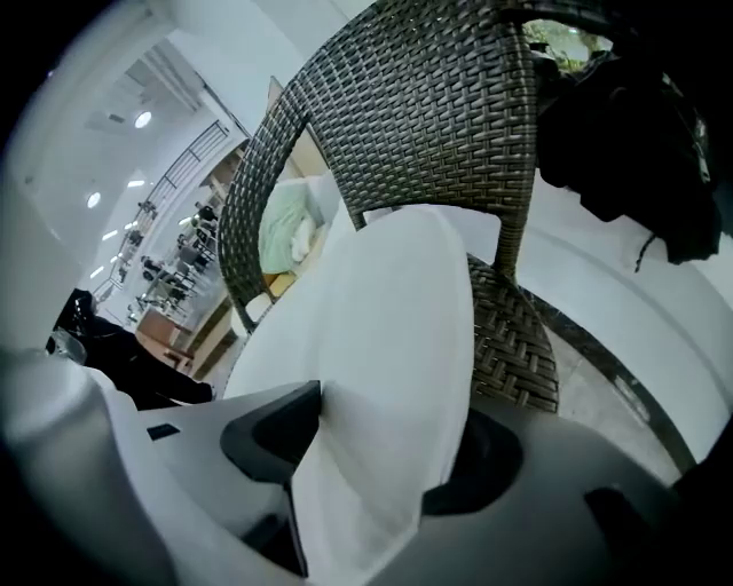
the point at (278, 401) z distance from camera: 64mm
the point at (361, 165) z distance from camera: 204mm
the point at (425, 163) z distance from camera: 154mm
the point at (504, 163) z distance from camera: 95mm
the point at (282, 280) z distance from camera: 726mm
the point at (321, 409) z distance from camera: 88mm
